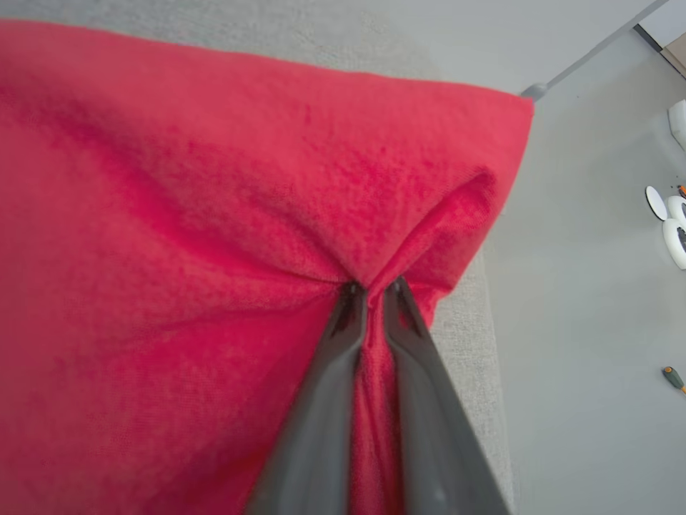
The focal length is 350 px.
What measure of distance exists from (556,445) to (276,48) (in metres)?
0.94

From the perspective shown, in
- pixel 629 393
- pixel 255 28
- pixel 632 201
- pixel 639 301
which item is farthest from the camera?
pixel 632 201

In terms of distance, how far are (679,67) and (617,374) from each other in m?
3.19

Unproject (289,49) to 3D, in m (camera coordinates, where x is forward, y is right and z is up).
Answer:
(0.223, -0.034, 0.131)

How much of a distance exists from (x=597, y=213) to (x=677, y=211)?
689 mm

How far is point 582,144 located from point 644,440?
40.67 inches

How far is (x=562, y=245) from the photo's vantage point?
102.5 centimetres

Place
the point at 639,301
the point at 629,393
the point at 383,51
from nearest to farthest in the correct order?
the point at 383,51, the point at 629,393, the point at 639,301

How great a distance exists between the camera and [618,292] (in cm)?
108.5

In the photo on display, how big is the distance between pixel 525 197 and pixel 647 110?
1.57 m

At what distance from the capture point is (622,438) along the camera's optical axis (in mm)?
876

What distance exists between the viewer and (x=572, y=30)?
1.950ft

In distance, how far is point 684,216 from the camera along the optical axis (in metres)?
1.50

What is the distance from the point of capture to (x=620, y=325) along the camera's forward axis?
103.2cm

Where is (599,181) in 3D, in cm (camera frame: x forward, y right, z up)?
(127.6, 96.8, 28.8)

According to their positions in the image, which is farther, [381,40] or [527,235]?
[527,235]

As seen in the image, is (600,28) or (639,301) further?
(639,301)

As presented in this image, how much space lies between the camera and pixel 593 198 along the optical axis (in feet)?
3.97

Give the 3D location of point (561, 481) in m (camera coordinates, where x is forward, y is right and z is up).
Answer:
(0.741, 0.479, -0.491)

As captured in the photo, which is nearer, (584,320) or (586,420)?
(586,420)

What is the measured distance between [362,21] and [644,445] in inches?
48.97

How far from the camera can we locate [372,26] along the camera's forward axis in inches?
11.35

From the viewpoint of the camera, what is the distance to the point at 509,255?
2.956ft
